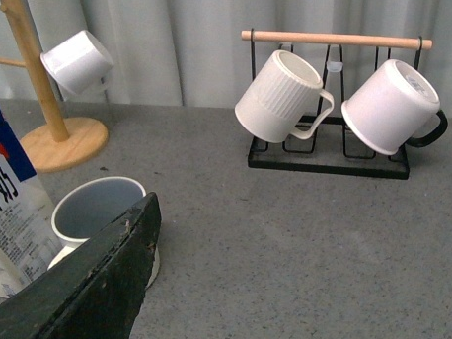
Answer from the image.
What move in the plane normal to the approach direction makes the tool tip face the carton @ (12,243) head-on? Answer in inches.
The offset is 9.5 inches left and 7.6 inches down.
How much more must the gripper move forward for its fingers to be level with the carton? Answer in inches.
Roughly 6.2 inches ahead of the tips.
What advance is still needed to bring the fingertips level with the cup @ (286,87)? Answer in inches.
Around 13.7 inches to go.
